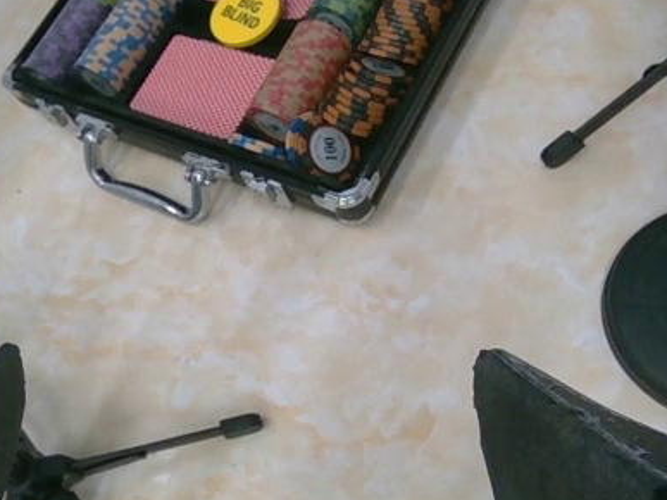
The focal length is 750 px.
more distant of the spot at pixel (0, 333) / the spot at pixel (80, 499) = The spot at pixel (0, 333).
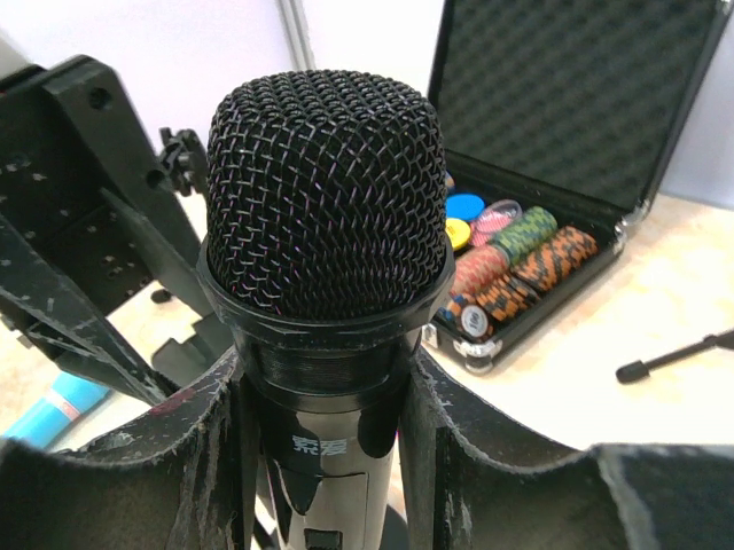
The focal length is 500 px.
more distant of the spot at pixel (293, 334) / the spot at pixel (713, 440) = The spot at pixel (713, 440).
